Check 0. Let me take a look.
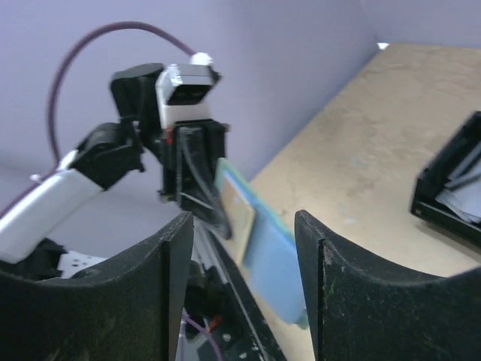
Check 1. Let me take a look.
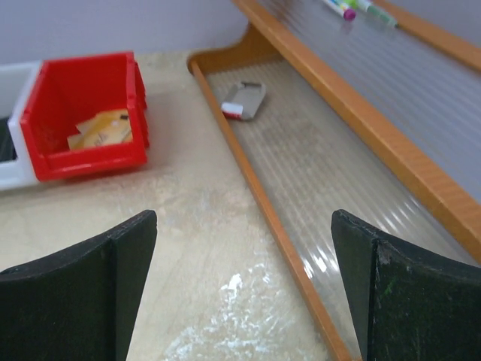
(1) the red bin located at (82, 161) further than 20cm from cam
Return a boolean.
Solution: true
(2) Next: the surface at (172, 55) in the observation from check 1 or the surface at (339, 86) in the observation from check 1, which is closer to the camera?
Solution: surface at (339, 86) in the observation from check 1
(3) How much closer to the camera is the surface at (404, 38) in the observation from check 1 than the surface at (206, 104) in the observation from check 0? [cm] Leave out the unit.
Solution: 6.3
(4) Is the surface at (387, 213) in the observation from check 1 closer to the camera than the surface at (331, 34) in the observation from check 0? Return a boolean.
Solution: true
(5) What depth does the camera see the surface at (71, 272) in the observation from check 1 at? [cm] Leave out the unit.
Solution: 7.7
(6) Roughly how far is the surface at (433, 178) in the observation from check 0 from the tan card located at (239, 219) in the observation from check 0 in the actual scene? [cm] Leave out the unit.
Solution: 35.3
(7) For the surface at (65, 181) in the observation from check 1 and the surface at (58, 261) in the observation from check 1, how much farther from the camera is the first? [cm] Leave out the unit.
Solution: 27.4
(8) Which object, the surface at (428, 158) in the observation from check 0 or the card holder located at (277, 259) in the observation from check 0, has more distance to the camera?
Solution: surface at (428, 158) in the observation from check 0
